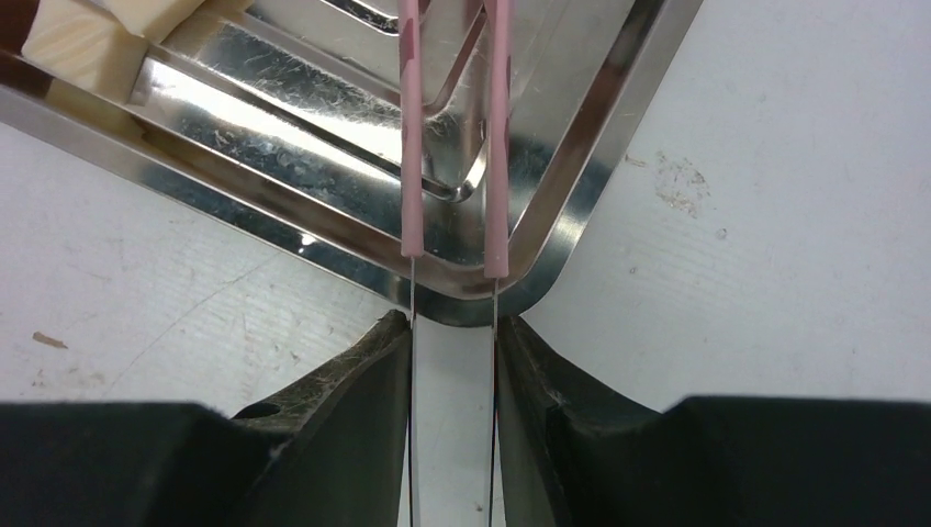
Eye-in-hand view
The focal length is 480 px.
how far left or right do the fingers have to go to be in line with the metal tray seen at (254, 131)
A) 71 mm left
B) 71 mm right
A
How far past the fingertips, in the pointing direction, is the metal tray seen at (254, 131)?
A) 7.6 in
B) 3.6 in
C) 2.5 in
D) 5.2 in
C
